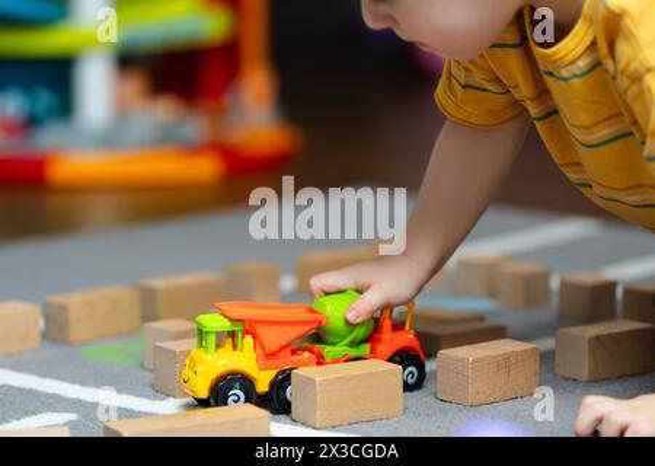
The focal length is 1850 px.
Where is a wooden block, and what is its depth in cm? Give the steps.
Location: (197, 424)
Endpoints: (104, 428), (270, 420)
Size in the image = √((270 - 104)² + (428 - 420)²) = 166 px
Real size ≈ 12.0 cm
Depth = focal length × real size / size in the image = 1850 × 12.0 / 166 = 133.7 cm
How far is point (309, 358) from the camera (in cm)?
149.3
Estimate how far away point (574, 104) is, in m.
1.444
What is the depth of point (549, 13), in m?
1.442
